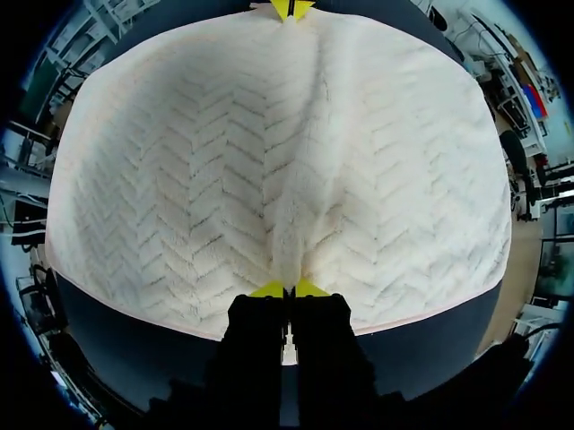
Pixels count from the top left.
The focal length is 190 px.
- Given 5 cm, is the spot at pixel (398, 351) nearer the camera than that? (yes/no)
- no
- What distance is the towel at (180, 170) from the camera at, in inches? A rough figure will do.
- 5 in
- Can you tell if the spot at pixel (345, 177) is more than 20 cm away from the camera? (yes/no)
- no
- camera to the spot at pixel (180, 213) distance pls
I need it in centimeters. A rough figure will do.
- 11 cm
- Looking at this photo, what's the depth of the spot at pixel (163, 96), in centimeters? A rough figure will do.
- 12 cm
